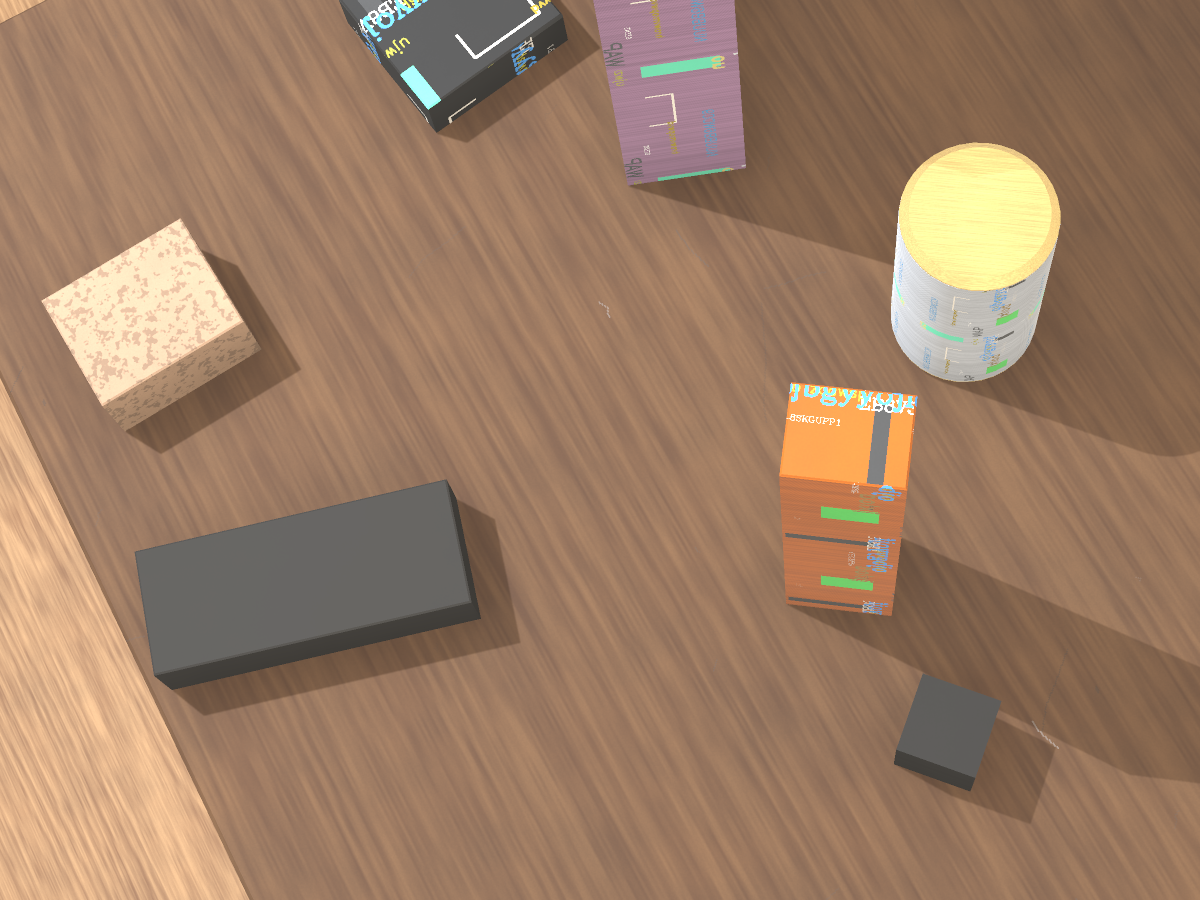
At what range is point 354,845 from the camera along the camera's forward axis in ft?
3.41

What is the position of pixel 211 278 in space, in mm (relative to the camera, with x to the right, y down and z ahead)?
(-178, -79, 1086)

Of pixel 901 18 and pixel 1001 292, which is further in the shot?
pixel 901 18

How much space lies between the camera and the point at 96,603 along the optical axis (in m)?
1.82

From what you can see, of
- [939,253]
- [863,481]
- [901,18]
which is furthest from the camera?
[901,18]

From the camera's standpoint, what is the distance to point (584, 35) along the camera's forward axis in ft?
3.77

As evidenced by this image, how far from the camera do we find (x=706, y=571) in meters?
1.06

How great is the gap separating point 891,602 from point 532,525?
6.62 inches

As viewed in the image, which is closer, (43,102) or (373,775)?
(373,775)

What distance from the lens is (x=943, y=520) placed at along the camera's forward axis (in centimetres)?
106.2

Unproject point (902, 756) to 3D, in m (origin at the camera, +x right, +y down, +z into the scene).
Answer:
(0.128, 0.130, 1.007)

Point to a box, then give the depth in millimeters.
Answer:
(151, 325), 1082 millimeters

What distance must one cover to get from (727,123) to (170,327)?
0.27 m

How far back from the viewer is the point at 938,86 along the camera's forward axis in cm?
112.6

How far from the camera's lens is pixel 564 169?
3.706 ft

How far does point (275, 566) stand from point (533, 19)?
0.949ft

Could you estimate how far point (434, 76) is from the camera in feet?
3.67

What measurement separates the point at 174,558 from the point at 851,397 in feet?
1.12
